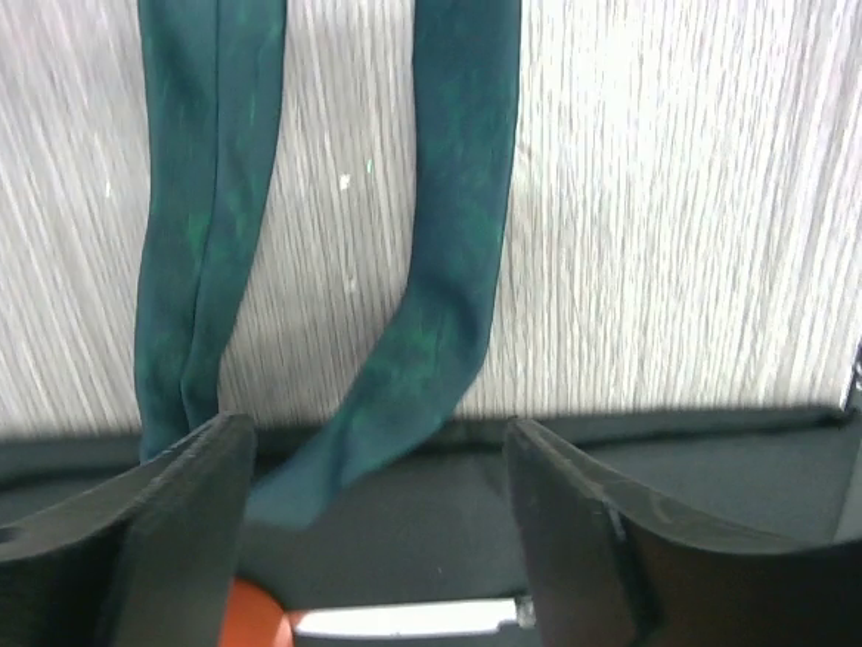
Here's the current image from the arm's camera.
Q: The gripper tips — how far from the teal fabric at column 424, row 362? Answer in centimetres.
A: Approximately 5.6 cm.
